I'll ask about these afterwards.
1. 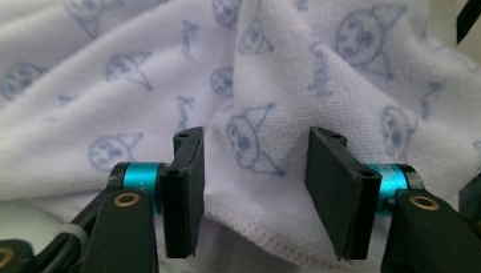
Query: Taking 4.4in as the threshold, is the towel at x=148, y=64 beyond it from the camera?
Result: Yes
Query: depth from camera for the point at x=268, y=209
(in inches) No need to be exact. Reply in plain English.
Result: It's 4in away.
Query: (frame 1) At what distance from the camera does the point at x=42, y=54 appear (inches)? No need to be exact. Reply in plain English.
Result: It's 5in away.
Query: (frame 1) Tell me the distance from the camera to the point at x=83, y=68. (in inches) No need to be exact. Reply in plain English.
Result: About 5in.
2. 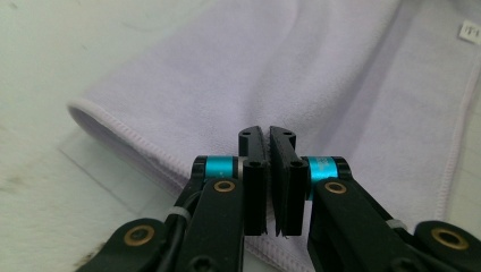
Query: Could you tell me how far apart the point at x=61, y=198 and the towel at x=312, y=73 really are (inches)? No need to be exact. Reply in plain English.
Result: That's roughly 7in.
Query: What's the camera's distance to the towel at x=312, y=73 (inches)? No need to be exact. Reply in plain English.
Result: 7in or so.
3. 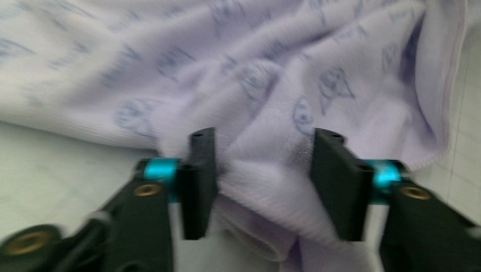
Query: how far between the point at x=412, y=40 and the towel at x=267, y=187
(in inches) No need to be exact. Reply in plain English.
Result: My estimate is 7in.
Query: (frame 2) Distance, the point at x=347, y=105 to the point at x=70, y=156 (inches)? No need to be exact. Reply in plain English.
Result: roughly 8in
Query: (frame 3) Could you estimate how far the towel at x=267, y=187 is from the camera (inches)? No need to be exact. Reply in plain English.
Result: Around 4in.
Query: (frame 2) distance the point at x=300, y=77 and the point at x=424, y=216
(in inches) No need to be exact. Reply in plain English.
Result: Roughly 5in.
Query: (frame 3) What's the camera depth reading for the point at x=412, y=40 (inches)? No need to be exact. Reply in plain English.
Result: The depth is 7in.
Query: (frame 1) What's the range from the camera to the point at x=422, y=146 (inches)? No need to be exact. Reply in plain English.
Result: Depth: 4in.
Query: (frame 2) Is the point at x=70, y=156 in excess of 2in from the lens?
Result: Yes
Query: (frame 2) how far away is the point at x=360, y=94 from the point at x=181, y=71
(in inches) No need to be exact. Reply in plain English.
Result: Roughly 5in in a straight line.
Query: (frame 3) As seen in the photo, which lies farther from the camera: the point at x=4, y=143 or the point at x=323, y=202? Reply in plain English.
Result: Farther: the point at x=4, y=143
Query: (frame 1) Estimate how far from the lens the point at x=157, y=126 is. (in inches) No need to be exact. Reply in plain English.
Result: Around 5in.
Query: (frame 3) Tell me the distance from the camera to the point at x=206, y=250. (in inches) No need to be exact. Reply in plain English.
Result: 5in from the camera.
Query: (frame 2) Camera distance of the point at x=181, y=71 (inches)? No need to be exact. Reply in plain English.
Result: Close to 7in.
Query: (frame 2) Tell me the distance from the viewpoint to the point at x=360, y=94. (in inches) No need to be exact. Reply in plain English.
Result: Looks like 8in.
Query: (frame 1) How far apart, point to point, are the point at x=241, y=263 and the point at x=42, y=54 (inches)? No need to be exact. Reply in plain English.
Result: ~5in
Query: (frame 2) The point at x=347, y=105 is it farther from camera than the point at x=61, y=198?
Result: Yes
